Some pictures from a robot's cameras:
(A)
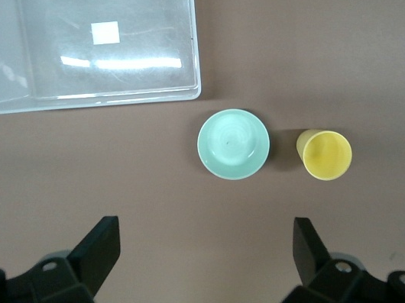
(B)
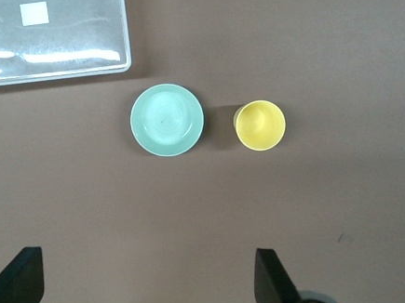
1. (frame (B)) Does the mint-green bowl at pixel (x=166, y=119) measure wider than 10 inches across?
No
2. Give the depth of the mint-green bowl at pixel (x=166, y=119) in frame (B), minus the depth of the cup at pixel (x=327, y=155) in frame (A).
4.9 inches
